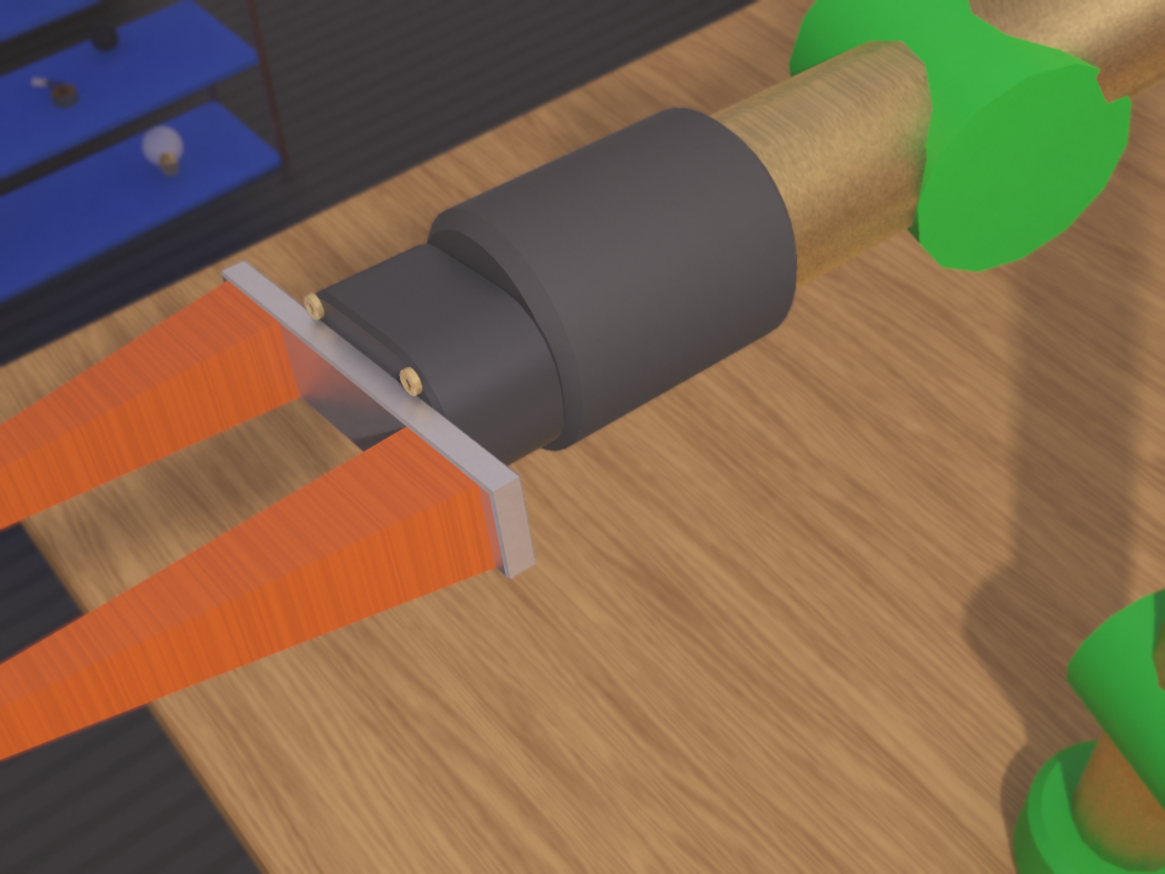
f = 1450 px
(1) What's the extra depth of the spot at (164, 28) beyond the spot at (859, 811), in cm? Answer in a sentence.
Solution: The difference in camera distance, the spot at (164, 28) minus the spot at (859, 811), is 153.3 cm.
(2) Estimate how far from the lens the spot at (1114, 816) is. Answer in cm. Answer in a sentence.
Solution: From where the picture was taken, the spot at (1114, 816) is about 49.1 cm away.
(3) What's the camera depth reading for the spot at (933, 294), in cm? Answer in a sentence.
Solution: The camera depth at the spot at (933, 294) is 75.7 cm.
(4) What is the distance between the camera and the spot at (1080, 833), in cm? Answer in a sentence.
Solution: Seen from the camera, the spot at (1080, 833) lies at a depth of 51.6 cm.
